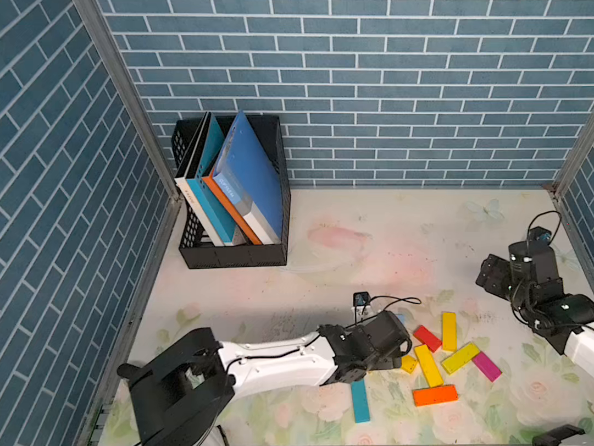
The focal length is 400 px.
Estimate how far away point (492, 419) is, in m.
0.82
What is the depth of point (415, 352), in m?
0.90
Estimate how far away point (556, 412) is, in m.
0.84
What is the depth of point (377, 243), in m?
1.11
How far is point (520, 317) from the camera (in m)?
0.62
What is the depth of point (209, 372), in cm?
48.3
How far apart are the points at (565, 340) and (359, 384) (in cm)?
45.0
